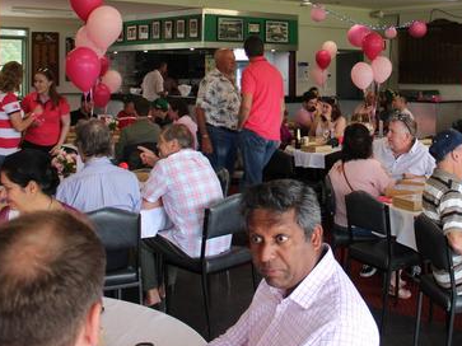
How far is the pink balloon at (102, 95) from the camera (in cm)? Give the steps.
Opposite edges: (101, 82), (101, 107)
True span ≈ 32.4 cm
Apparent span = 107 - 82 = 25 px
Focal length ≈ 720 px
Distance from the camera = focal length · true span / apparent span = 720 · 32.4 / 25 = 933.1 cm
